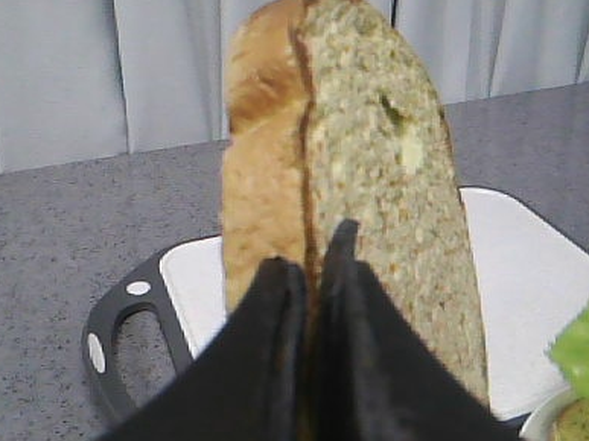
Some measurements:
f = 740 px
Depth estimate for the spot at 160,166, please.
1: 1241 millimeters
2: 222 millimeters
3: 699 millimeters
4: 393 millimeters
3: 699 millimeters
What's the distance to the spot at 329,336 from the camera position?
1: 107 millimeters
2: 171 millimeters
1: 107 millimeters
I'd like the distance from the camera to the spot at 327,429.
1: 43 millimeters
2: 65 millimeters
3: 28 millimeters
4: 99 millimeters
4: 99 millimeters
What's the z-distance of the spot at 288,279 from the camera?
1: 115 millimeters
2: 67 millimeters
1: 115 millimeters
Checking: how far is the spot at 54,321 from my camera right now?
1: 501 millimeters
2: 317 millimeters
3: 793 millimeters
1: 501 millimeters
how far is the spot at 130,268 from the spot at 327,429 in real life
1: 473 millimeters
2: 868 millimeters
1: 473 millimeters
From this vantage point, how far off is the spot at 130,268?
1: 555 millimeters
2: 375 millimeters
3: 254 millimeters
1: 555 millimeters
The spot at 288,279 is how far from the spot at 160,166?
1: 600 millimeters
2: 288 millimeters
1: 600 millimeters
